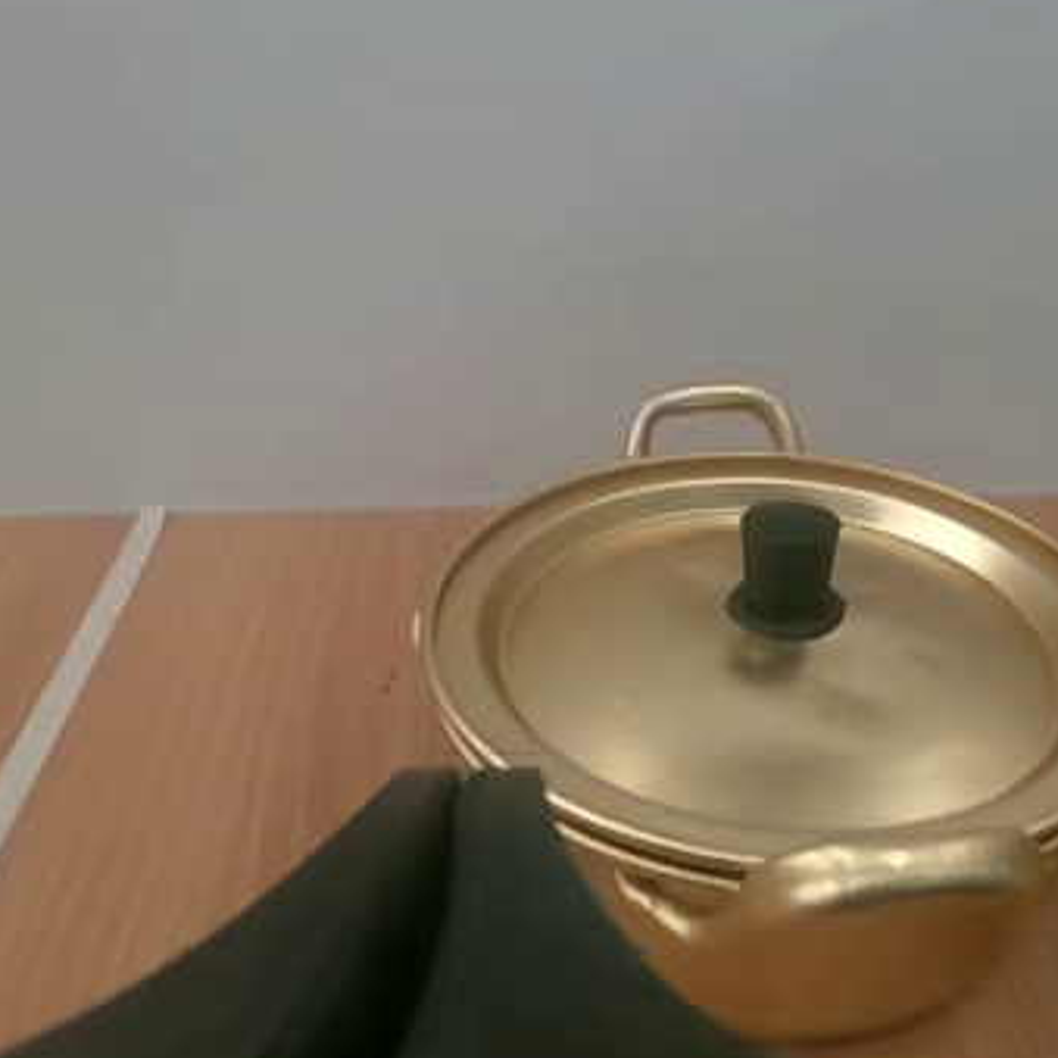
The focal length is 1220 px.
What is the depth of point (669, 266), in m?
0.45
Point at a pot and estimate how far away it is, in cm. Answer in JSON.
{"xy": [822, 703], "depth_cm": 26.5}
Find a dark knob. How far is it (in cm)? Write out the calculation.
Position in the image: (788, 600)
Edges: (786, 504), (786, 638)
Span in pixels = 638 - 504 = 134 px
True span ~ 3.1 cm
Distance from the camera = focal length * true span / span in pixels = 1220 * 3.1 / 134 = 28.2 cm
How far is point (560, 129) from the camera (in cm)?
42.6
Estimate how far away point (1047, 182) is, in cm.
44.4
